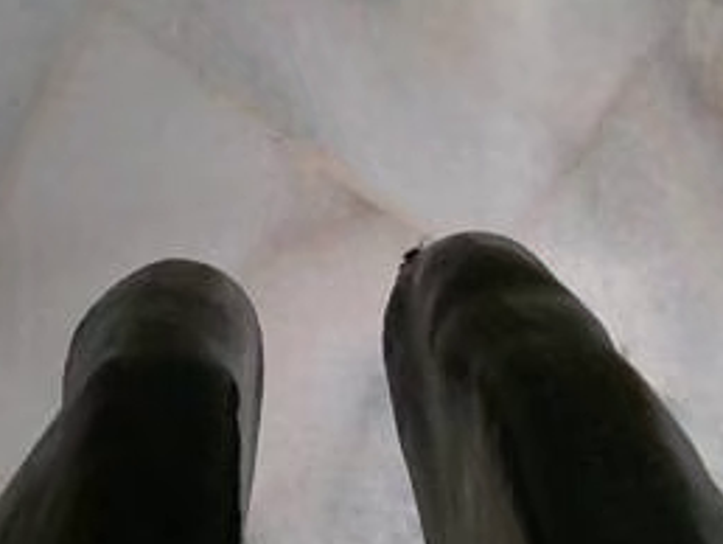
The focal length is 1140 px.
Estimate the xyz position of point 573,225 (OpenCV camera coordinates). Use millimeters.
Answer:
(121, -25, 658)

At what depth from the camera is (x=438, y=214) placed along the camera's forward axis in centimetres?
65.1

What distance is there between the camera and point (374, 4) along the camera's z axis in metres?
0.66

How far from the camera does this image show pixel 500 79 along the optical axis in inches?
26.07

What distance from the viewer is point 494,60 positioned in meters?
0.66

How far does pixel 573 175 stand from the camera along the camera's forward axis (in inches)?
26.03

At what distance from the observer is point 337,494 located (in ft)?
2.07

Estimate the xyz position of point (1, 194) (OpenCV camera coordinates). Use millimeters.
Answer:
(-205, -43, 632)

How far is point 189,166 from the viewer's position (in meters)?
0.64

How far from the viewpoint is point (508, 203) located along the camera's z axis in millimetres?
656

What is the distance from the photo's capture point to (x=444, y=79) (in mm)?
659

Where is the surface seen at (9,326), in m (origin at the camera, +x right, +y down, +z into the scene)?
(-0.200, 0.031, 0.624)
